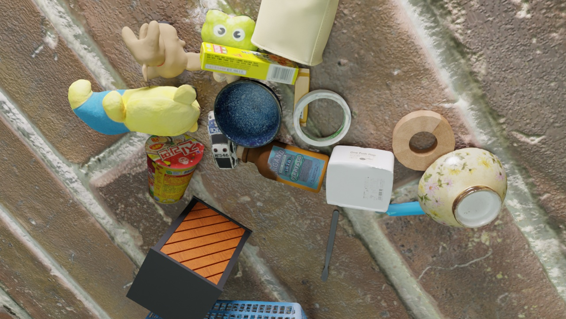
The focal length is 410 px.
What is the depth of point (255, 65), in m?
0.606
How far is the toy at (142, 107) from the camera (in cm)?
68.2
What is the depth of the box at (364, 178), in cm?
69.3
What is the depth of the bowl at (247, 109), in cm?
67.4
